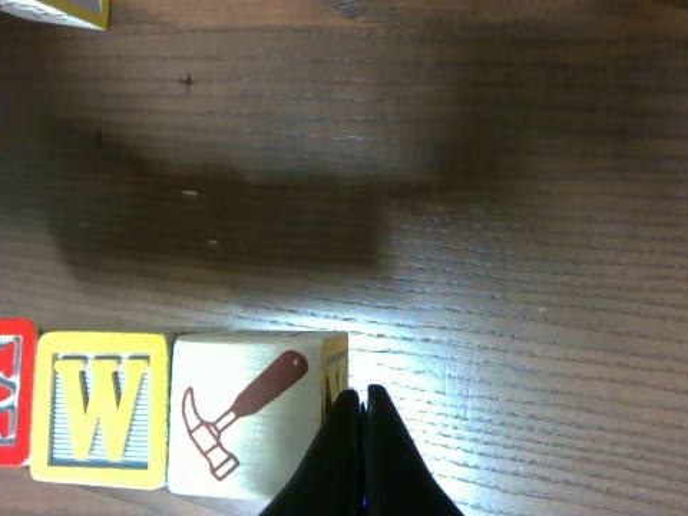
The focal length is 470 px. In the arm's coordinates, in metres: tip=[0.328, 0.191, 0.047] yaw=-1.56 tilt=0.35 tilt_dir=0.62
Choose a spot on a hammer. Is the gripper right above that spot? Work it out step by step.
Hammer: pixel (288, 367)
Going straight down, the gripper lands at: (386, 339)
Offset right in the picture ~ -0.008 m
Offset up in the picture ~ 0.017 m (measured parallel to the ground, though from here the point appears below the landing spot)
Picture right, in the arm's axes = (cos(yaw), sin(yaw)) = (cos(-1.56), sin(-1.56)) = (0.011, -1.000)
Picture up, in the arm's axes = (-sin(yaw), cos(yaw)) = (1.000, 0.011)
Move = offset right * picture right + offset up * picture up = -0.008 * (0.011, -1.000) + 0.017 * (1.000, 0.011) = (0.017, 0.008) m
Goal = tip + move = (0.328, 0.191) + (0.017, 0.008) = (0.345, 0.199) m
Distance to move = sqrt(0.017**2 + 0.008**2) = 0.019 m
Lined up (within 0.02 m)? 0.019 < 0.02, so yes
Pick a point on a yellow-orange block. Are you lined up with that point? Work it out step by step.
Yellow-orange block: pixel (101, 400)
Going straight down, the gripper lands at: (386, 339)
Offset right in the picture ~ -0.044 m
Offset up in the picture ~ 0.008 m (measured parallel to the ground, though from here the point appears below the landing spot)
Picture right, in the arm's axes = (cos(yaw), sin(yaw)) = (cos(-1.56), sin(-1.56)) = (0.011, -1.000)
Picture up, in the arm's axes = (-sin(yaw), cos(yaw)) = (1.000, 0.011)
Move = offset right * picture right + offset up * picture up = -0.044 * (0.011, -1.000) + 0.008 * (1.000, 0.011) = (0.008, 0.044) m
Goal = tip + move = (0.328, 0.191) + (0.008, 0.044) = (0.336, 0.235) m
Distance to move = sqrt(0.008**2 + 0.044**2) = 0.045 m
Lined up (within 0.02 m)? 0.045 >= 0.02, so no
